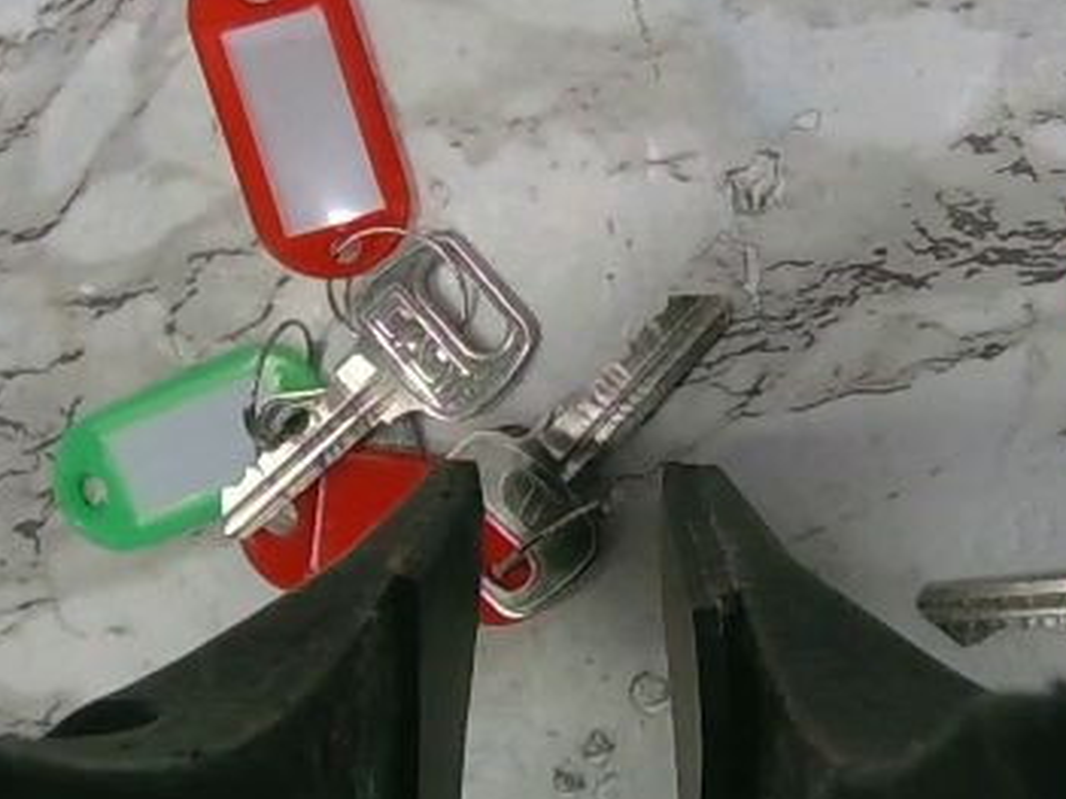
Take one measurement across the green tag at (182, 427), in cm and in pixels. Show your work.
True size ≈ 2.1 cm
Opposite edges: (160, 380), (220, 506)
Apparent size = √((220 − 160)² + (506 − 380)²) = 140 px
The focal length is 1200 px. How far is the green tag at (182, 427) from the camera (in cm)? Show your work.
Distance = focal length × true size ÷ apparent size = 1200 × 2.1 ÷ 140 = 18.0 cm
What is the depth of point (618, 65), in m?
0.16
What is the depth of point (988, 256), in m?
0.15
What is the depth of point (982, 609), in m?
0.15
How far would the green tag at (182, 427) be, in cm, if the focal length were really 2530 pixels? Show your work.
Distance = focal length × true size ÷ apparent size = 2530 × 2.1 ÷ 140 = 38.0 cm
